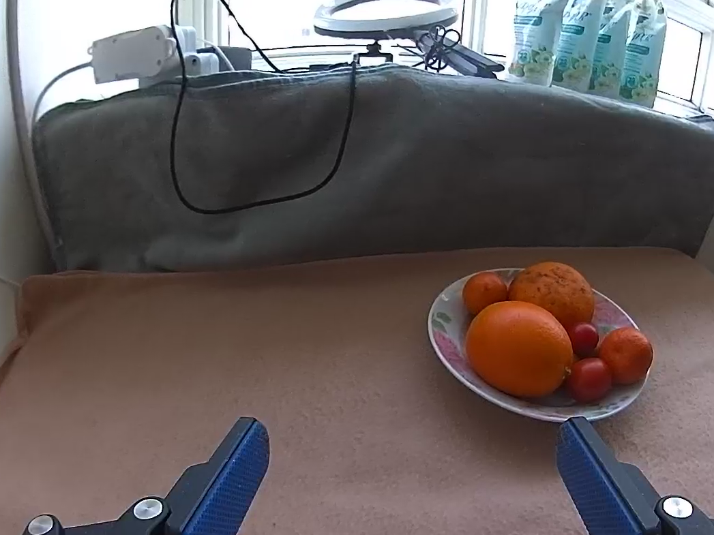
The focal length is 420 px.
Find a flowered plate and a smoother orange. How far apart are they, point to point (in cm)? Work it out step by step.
Flowered plate: pixel (449, 318), depth ≈ 33.3 cm
Smoother orange: pixel (517, 345), depth ≈ 26.1 cm
Gap across the image ≈ 4.1 cm
Depth gap = 33.3 - 26.1 = 7.2 cm
Straight-line distance = √(gap across the image² + depth gap²) = √(4.1² + 7.2²) = 8.3 cm
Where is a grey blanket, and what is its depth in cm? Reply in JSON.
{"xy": [449, 161], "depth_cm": 36.0}
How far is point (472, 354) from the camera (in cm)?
28.2
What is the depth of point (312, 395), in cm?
28.7
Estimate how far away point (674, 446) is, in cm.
25.2
